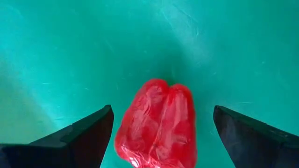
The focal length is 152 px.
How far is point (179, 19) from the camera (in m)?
0.140
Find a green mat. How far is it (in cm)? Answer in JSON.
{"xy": [70, 52], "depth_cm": 15.7}
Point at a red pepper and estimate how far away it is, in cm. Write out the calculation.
Location: (158, 126)
Endpoints: (121, 123), (195, 123)
Size in pixels = 195 − 121 = 74 px
Actual size ≈ 5.5 cm
Distance from the camera = focal length × actual size / size in pixels = 152 × 5.5 / 74 = 11.3 cm
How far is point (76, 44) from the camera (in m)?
0.155
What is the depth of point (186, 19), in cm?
14.0
